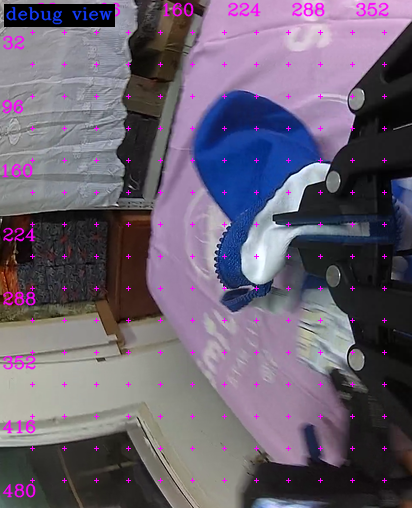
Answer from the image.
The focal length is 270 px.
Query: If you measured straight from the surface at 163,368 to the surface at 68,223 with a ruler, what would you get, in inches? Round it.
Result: 35in.
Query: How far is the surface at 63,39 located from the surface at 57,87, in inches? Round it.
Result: 8in.
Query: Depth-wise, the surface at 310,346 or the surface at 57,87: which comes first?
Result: The surface at 310,346.
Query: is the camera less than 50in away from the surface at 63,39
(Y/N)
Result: Y.
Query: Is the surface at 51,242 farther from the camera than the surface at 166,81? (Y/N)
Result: Y.
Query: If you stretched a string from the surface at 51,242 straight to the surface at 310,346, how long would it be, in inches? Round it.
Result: 50in.
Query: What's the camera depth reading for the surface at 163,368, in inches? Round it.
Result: 51in.
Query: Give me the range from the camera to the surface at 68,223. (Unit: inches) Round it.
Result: 46in.
